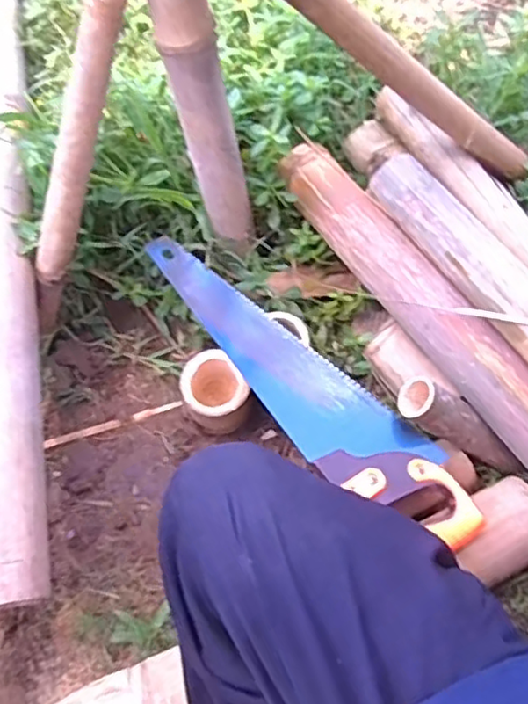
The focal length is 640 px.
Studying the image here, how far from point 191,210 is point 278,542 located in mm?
469

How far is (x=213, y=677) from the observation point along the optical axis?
54.9 centimetres

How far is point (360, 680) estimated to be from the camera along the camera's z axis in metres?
0.463

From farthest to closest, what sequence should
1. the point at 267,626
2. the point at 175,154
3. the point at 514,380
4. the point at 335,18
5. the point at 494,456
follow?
the point at 175,154 → the point at 494,456 → the point at 514,380 → the point at 335,18 → the point at 267,626

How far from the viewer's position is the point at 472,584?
20.13 inches

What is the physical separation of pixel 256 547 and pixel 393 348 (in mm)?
355

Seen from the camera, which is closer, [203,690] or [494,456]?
[203,690]

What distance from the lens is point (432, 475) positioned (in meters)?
0.685

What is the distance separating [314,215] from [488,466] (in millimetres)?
377

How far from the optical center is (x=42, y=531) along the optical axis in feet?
2.142

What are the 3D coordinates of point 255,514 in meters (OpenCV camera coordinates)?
(-0.006, 0.126, 0.522)

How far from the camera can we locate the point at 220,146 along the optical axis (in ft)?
2.309

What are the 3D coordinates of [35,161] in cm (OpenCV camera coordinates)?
(-25.6, -21.6, 72.3)

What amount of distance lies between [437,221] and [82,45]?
0.419 meters

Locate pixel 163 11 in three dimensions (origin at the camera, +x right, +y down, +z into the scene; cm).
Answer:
(-9.0, -30.5, 55.4)

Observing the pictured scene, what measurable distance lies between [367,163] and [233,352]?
326 millimetres

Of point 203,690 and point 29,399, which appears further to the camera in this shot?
point 29,399

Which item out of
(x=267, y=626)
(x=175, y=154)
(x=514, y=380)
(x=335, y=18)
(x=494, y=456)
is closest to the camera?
(x=267, y=626)

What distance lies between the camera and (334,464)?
0.704 metres

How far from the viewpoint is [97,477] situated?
0.833 m

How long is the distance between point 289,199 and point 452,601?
0.521 metres

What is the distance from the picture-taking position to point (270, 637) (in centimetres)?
50.6

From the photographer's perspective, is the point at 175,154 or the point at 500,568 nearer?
the point at 500,568
